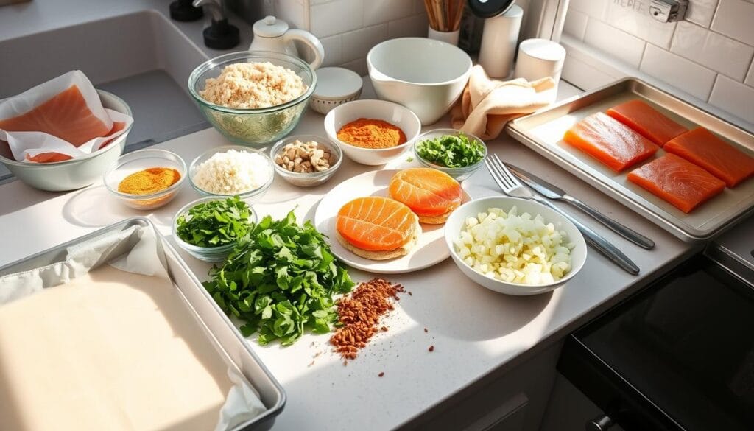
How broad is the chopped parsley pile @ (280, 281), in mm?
162mm
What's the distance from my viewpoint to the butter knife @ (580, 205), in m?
1.229m
